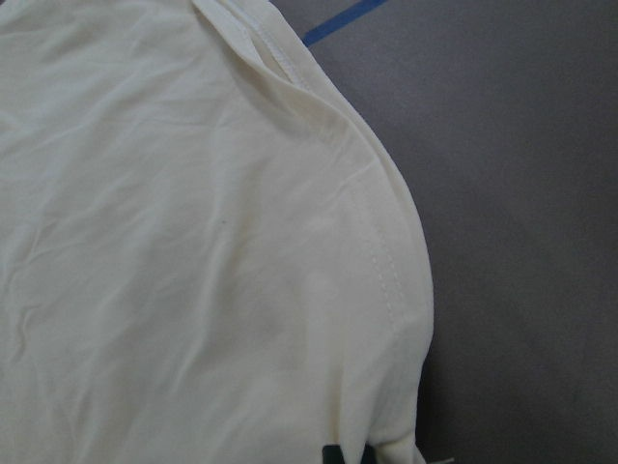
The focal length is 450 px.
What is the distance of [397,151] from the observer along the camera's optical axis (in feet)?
0.786

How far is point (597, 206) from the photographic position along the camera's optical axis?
207mm

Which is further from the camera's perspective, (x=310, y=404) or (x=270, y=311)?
(x=270, y=311)

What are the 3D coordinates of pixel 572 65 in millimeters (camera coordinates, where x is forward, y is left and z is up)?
(231, -136, 86)

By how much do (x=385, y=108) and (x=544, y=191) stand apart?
9.3cm

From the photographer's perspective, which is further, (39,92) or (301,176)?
(39,92)

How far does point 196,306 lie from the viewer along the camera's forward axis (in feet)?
0.771

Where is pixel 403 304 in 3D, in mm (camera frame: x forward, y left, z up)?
(183, -38, -30)

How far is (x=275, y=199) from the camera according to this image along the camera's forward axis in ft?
0.801

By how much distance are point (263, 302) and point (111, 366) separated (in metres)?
0.090

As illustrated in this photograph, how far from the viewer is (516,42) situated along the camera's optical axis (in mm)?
243

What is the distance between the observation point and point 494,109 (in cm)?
23.4

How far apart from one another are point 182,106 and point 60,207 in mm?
100

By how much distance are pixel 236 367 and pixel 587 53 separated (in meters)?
0.241

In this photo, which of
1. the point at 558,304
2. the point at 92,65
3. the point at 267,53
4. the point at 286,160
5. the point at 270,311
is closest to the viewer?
the point at 558,304

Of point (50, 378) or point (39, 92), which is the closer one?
point (50, 378)

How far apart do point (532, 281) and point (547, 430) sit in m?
0.063

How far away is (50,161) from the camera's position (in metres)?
0.297

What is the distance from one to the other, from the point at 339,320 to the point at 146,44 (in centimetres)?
23.7

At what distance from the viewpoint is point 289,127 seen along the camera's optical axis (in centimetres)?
25.7

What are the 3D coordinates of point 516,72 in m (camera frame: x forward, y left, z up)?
(0.237, -0.110, 0.084)

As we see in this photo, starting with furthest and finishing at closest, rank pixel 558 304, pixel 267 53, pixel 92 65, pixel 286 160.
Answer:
1. pixel 92 65
2. pixel 267 53
3. pixel 286 160
4. pixel 558 304

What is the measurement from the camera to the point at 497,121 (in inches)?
9.12
